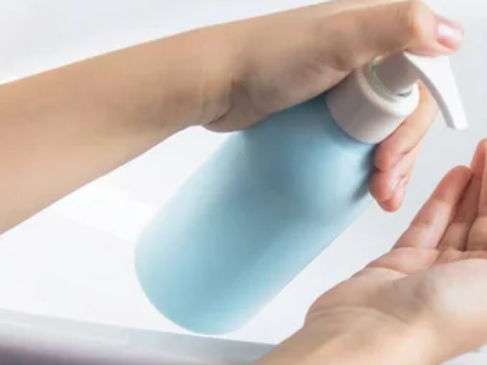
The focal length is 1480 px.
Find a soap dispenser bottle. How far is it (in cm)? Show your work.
Pixel: (279, 196)
Opposite edges: (155, 305), (446, 58)
Size in pixels = √((446 - 155)² + (305 - 58)²) = 382 px
Physical size ≈ 16.9 cm
Distance from the camera = focal length · physical size / size in pixels = 1480 · 16.9 / 382 = 65.5 cm
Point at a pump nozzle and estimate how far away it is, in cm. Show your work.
Pixel: (394, 95)
Opposite edges: (329, 109), (454, 82)
Size in pixels = √((454 - 329)² + (109 - 82)²) = 128 px
Physical size ≈ 5.5 cm
Distance from the camera = focal length · physical size / size in pixels = 1480 · 5.5 / 128 = 63.6 cm
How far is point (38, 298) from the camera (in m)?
0.72
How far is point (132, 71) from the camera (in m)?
0.69
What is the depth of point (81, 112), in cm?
68.6
